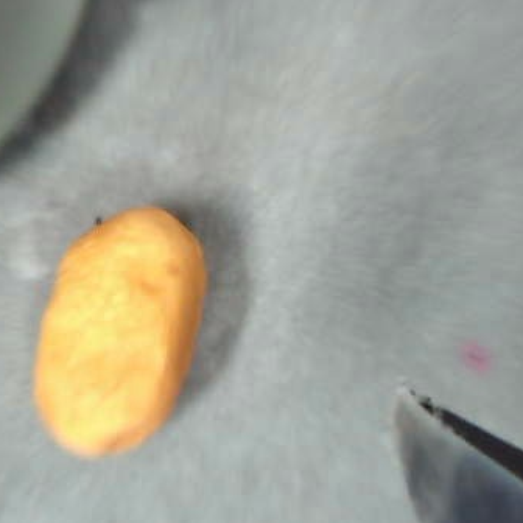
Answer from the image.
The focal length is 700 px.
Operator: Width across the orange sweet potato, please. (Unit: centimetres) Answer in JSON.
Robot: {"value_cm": 5.5}
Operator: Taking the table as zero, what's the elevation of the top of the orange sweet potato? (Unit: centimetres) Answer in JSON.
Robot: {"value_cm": 5.2}
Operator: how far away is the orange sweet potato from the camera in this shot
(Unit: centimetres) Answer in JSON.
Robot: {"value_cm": 24.0}
